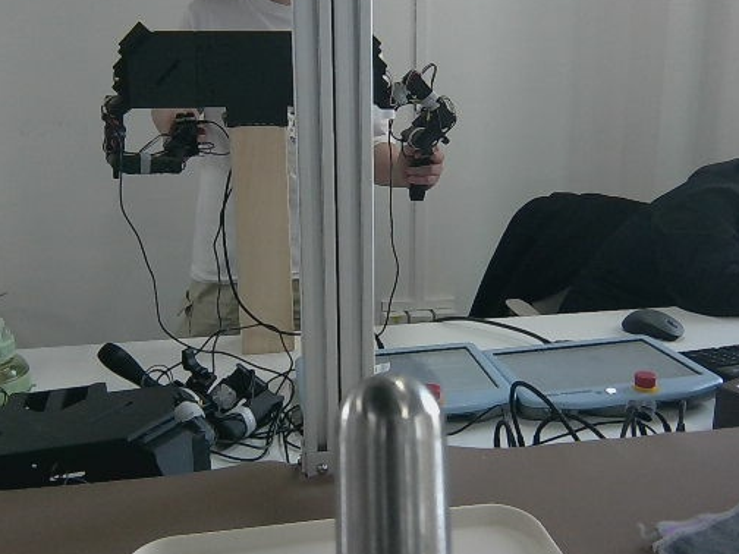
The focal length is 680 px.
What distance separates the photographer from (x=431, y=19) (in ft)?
8.005

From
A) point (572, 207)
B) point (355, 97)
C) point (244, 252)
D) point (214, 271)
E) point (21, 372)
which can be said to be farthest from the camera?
point (572, 207)

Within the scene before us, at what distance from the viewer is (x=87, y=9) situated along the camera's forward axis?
2227 millimetres

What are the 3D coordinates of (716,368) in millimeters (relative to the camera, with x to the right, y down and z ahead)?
(523, 138, 1050)

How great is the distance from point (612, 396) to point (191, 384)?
1.879ft

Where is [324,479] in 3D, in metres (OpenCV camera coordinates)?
(-0.039, 0.177, 0.597)

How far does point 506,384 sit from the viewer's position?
38.50 inches

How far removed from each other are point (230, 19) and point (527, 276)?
1.074m

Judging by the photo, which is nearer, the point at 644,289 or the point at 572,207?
the point at 644,289

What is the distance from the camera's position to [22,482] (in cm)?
62.5

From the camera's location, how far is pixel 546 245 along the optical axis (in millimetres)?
1974

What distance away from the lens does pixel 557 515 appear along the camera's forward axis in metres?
0.552

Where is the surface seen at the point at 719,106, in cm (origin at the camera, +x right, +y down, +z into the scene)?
(113.9, -55.8, 224.8)

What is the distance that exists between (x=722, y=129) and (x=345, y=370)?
6.907 feet

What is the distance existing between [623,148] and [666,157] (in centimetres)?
22.8

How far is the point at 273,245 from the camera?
117.1 centimetres

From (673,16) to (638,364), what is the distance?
1.644 metres

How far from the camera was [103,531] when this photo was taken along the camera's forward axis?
1.734 ft

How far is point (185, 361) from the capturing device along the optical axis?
93.4 centimetres

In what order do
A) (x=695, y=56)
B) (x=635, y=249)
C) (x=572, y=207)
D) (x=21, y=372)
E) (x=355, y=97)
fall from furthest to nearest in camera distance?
(x=695, y=56) → (x=572, y=207) → (x=635, y=249) → (x=21, y=372) → (x=355, y=97)

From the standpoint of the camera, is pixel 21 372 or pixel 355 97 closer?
pixel 355 97

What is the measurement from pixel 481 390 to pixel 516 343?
287 mm

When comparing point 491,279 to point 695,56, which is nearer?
point 491,279
